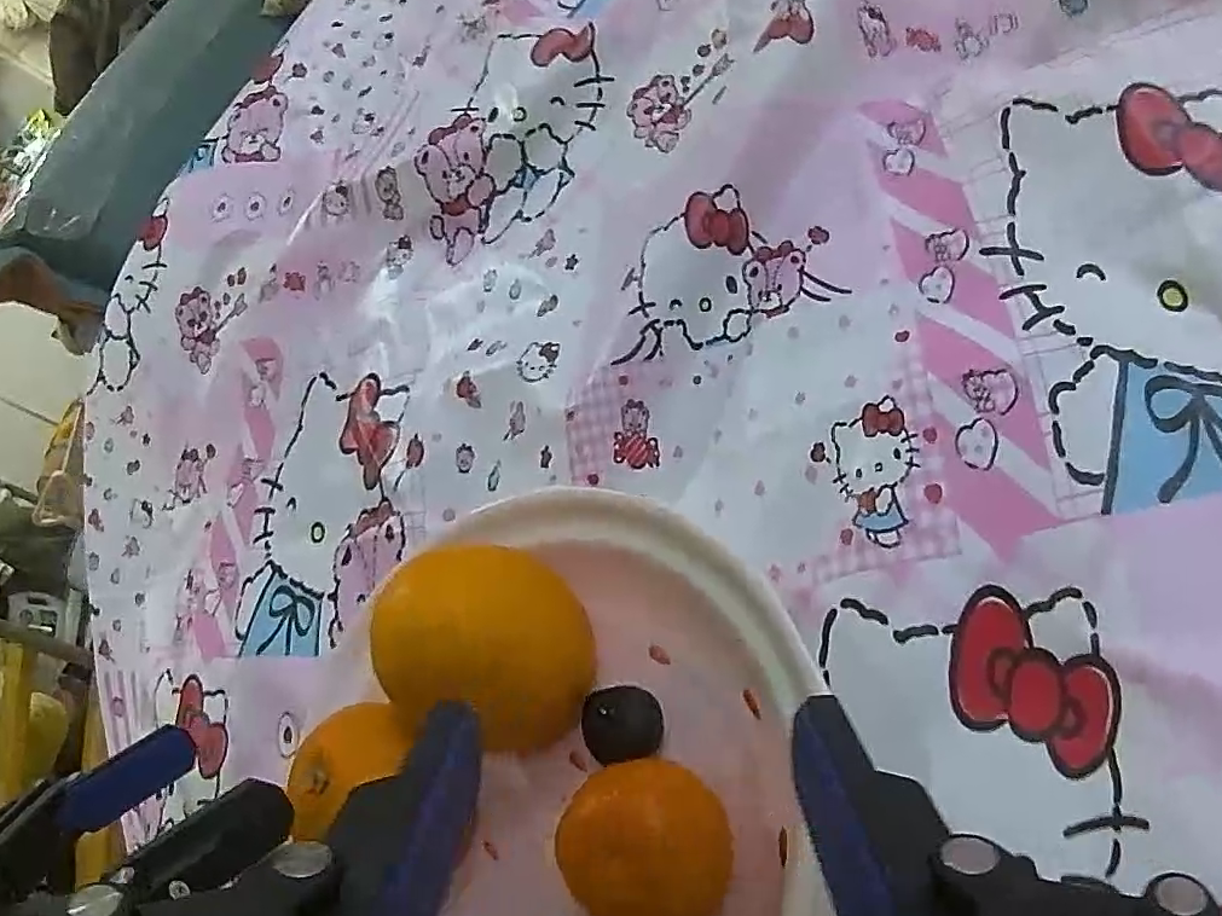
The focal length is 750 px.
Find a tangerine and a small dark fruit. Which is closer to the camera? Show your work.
Tangerine: at (641, 839), depth ≈ 16.0 cm
Small dark fruit: at (620, 718), depth ≈ 19.4 cm
Comparison: 16.0 < 19.4
Closer to the camera: tangerine
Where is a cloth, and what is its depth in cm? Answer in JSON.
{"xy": [1011, 80], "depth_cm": 19.1}
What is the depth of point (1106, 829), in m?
0.121
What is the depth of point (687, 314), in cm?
22.8
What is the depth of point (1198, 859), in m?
0.106
